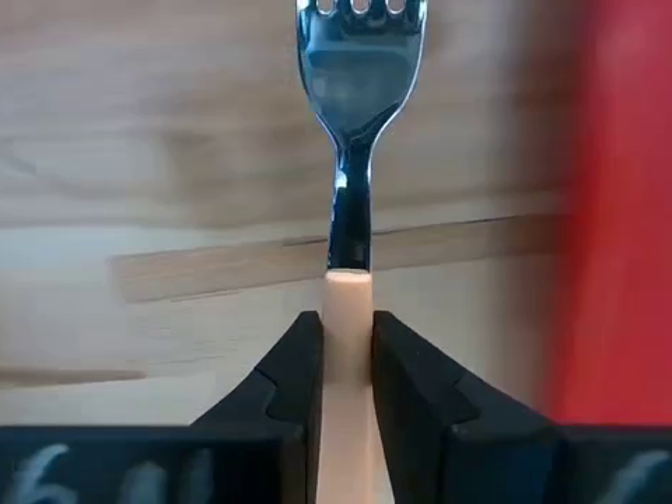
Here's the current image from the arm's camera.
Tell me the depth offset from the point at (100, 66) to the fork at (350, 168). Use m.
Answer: -0.021 m.
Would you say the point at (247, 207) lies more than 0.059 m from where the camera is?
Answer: Yes.
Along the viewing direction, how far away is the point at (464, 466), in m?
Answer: 0.056 m.
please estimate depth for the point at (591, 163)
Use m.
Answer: 0.127 m.
